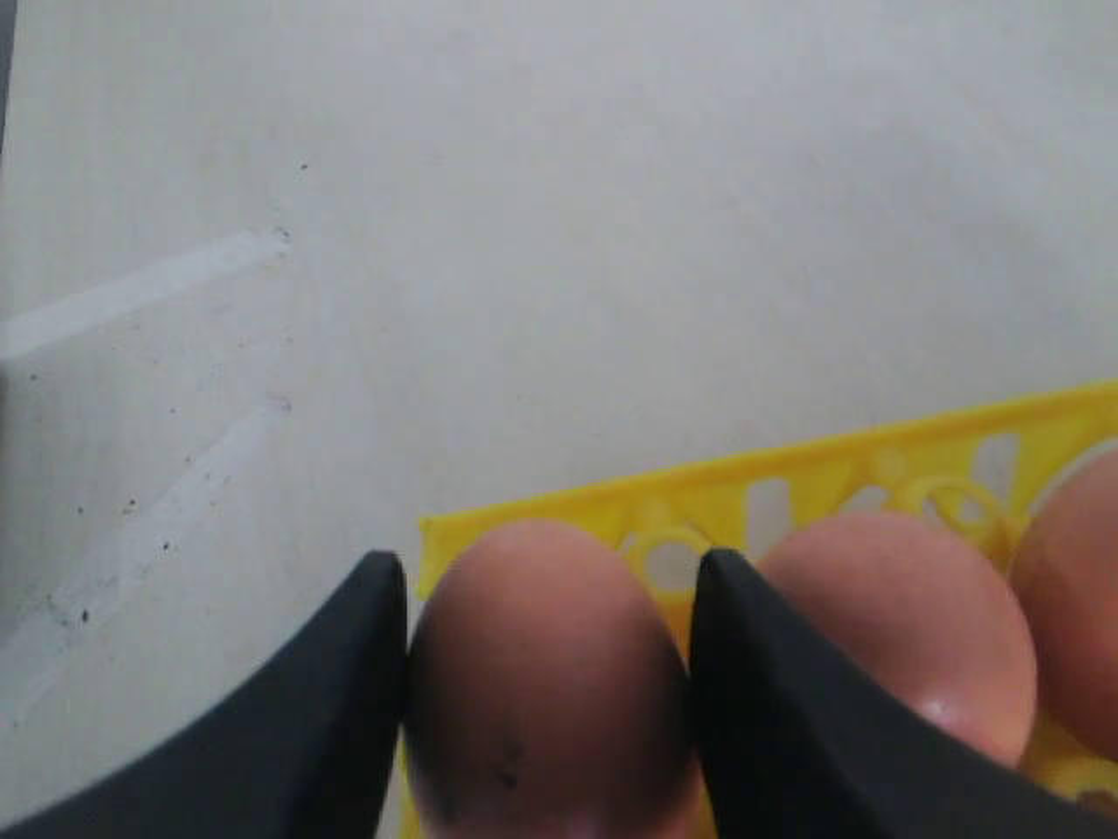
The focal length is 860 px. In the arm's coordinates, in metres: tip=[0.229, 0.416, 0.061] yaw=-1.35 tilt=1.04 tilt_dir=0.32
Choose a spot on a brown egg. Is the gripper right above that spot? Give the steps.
Brown egg: pixel (544, 672)
Where the gripper would land: (552, 611)
Offset right in the picture: about 0.002 m
Offset up in the picture: about -0.015 m
Picture right, in the arm's axes = (cos(yaw), sin(yaw)) = (cos(-1.35), sin(-1.35)) = (0.219, -0.976)
Picture up, in the arm's axes = (-sin(yaw), cos(yaw)) = (0.976, 0.219)
Move = offset right * picture right + offset up * picture up = 0.002 * (0.219, -0.976) + (-0.015) * (0.976, 0.219) = (-0.014, -0.005) m
Goal = tip + move = (0.229, 0.416) + (-0.014, -0.005) = (0.215, 0.411) m
Length of the move = sqrt((-0.014)^2 + (-0.005)^2) = 0.015 m
Lined up (within 0.02 m)? 0.015 < 0.02, so yes
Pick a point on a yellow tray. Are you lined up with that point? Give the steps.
Yellow tray: pixel (577, 507)
Where the gripper would land: (552, 611)
Offset right in the picture: about -0.005 m (measured in the arm's xy plane; from this camera angle, the point appears right of the landing spot)
Offset up in the picture: about 0.056 m
Picture right, in the arm's axes = (cos(yaw), sin(yaw)) = (cos(-1.35), sin(-1.35)) = (0.219, -0.976)
Picture up, in the arm's axes = (-sin(yaw), cos(yaw)) = (0.976, 0.219)
Move = offset right * picture right + offset up * picture up = -0.005 * (0.219, -0.976) + 0.056 * (0.976, 0.219) = (0.054, 0.017) m
Goal = tip + move = (0.229, 0.416) + (0.054, 0.017) = (0.283, 0.433) m
Length of the move = sqrt(0.054^2 + 0.017^2) = 0.057 m
Lined up (within 0.02 m)? 0.057 >= 0.02, so no
